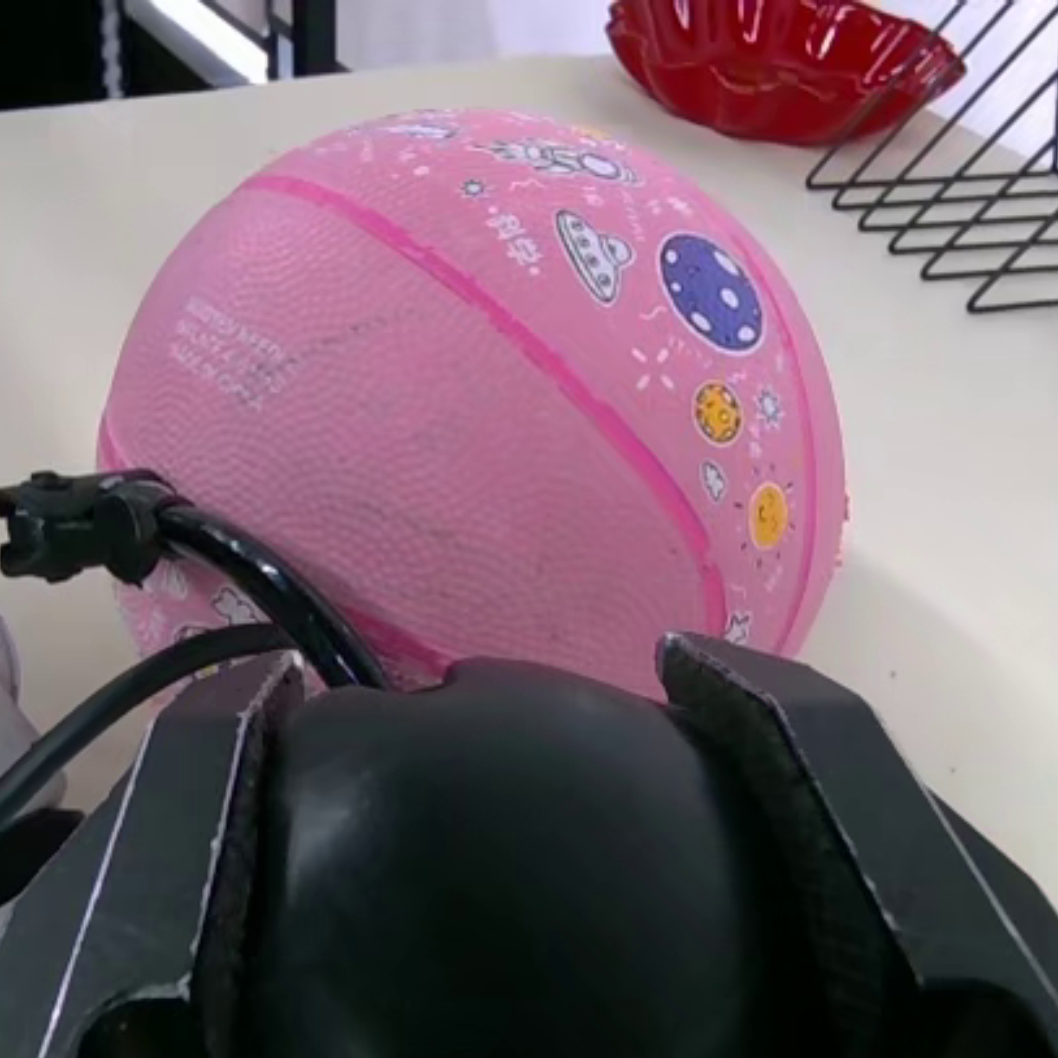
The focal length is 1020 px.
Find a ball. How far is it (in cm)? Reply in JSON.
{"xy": [471, 357], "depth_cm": 18.0}
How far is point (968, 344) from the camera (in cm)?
48.1
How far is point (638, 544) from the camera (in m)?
0.187
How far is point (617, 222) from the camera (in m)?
0.193
